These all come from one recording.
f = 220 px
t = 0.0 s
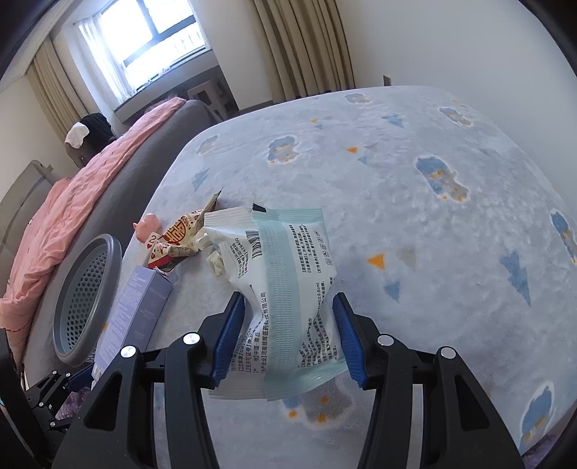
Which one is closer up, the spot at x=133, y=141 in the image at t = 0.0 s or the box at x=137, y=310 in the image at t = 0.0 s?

the box at x=137, y=310 in the image at t = 0.0 s

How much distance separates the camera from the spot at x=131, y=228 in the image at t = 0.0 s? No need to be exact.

20 inches

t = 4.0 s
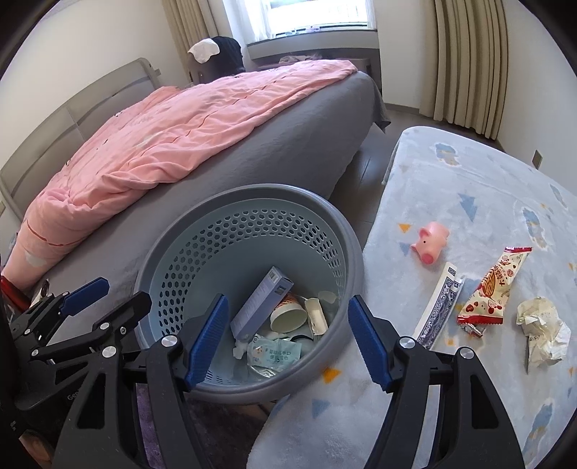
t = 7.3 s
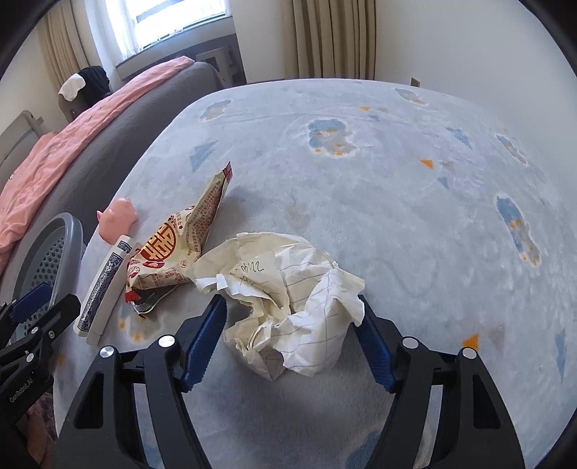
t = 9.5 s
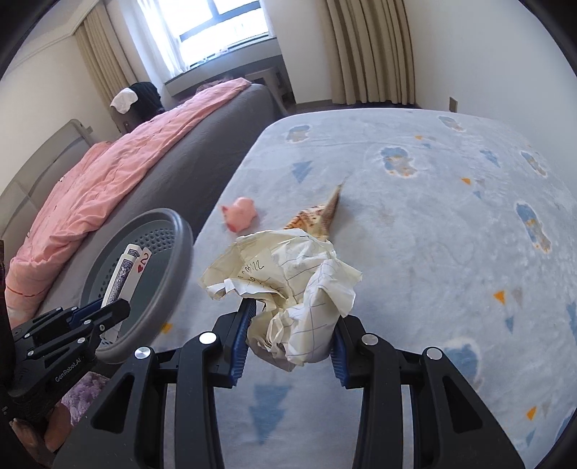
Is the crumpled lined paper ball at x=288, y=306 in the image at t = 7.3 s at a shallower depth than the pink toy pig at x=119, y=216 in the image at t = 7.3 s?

yes

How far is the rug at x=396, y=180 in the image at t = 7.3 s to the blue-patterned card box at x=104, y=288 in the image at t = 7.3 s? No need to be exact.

10 inches

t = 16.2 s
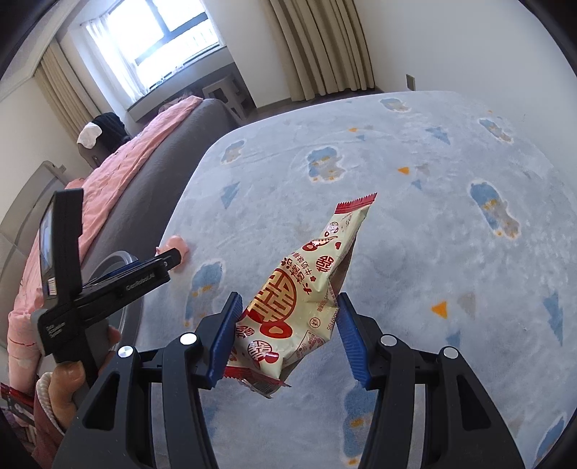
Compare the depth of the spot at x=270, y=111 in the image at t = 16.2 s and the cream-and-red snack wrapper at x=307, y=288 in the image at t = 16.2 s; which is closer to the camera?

the cream-and-red snack wrapper at x=307, y=288 in the image at t = 16.2 s

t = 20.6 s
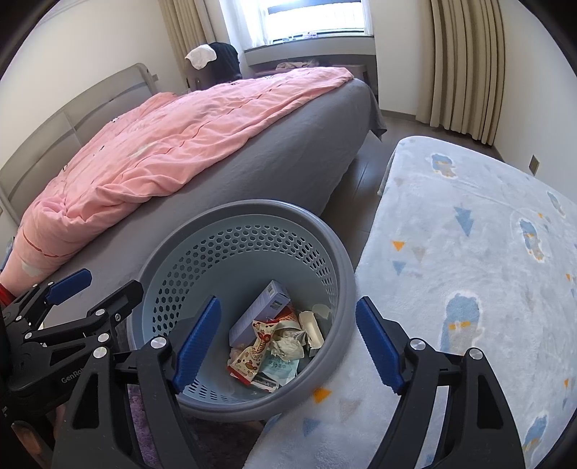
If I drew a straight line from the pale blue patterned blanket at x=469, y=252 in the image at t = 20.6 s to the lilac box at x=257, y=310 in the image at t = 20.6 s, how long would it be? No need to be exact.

13 inches

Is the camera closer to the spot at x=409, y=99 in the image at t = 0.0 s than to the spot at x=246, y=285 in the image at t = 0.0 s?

no

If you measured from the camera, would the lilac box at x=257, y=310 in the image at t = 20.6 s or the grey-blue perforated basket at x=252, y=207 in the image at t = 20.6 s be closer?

the grey-blue perforated basket

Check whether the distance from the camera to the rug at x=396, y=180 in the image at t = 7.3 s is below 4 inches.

no

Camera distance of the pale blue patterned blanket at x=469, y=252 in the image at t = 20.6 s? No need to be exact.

8 inches

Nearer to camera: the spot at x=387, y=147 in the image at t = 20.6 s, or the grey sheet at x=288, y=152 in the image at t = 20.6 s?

the grey sheet at x=288, y=152 in the image at t = 20.6 s

